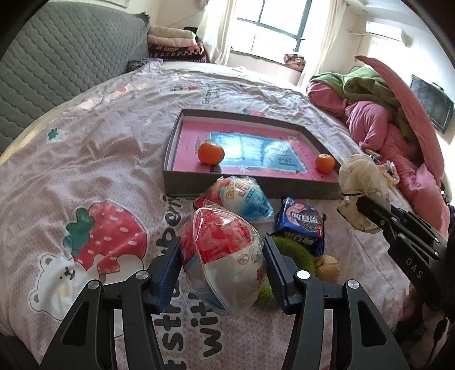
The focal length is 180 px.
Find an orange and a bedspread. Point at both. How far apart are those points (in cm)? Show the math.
Orange: at (210, 153), depth ~ 23.9 cm
Bedspread: at (87, 163), depth ~ 21.7 cm
Gap across the image ~ 20.2 cm
Depth gap = 23.9 - 21.7 = 2.2 cm
Total distance = sqrt(gap across the image**2 + depth gap**2) = sqrt(20.2**2 + 2.2**2) = 20.3 cm
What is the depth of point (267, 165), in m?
0.28
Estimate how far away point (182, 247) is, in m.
0.10
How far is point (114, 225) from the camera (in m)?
0.15
